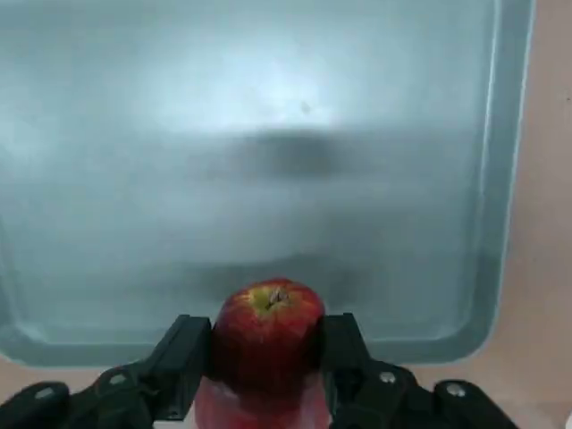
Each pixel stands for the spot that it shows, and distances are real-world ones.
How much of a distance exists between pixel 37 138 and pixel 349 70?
0.20 m

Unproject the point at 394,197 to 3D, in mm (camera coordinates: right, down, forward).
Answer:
(67, -13, 218)

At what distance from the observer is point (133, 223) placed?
22.9 centimetres

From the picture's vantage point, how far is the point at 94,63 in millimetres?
204

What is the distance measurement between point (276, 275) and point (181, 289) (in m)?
0.07

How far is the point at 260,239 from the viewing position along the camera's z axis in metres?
0.23

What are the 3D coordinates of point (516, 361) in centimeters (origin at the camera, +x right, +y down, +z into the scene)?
(16.4, 10.4, 24.8)

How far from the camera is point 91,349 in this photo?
0.26m

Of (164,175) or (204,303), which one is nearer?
(164,175)

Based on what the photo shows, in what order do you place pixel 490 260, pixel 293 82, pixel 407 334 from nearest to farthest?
1. pixel 293 82
2. pixel 490 260
3. pixel 407 334

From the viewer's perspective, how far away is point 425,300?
0.24 m

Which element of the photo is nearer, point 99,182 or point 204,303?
point 99,182

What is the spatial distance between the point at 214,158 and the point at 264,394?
14.2 centimetres

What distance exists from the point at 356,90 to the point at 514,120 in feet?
0.30

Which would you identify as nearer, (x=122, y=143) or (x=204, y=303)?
(x=122, y=143)

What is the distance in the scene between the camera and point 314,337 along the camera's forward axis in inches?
5.16

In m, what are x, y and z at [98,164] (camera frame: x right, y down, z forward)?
(-0.122, -0.035, 0.220)

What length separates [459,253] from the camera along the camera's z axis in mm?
226

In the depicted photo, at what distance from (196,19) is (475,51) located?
0.524 ft

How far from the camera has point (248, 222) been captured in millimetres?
226

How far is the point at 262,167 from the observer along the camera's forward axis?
0.22 m

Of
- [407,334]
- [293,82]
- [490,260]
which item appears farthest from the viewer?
[407,334]

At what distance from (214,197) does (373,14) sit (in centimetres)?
14.1
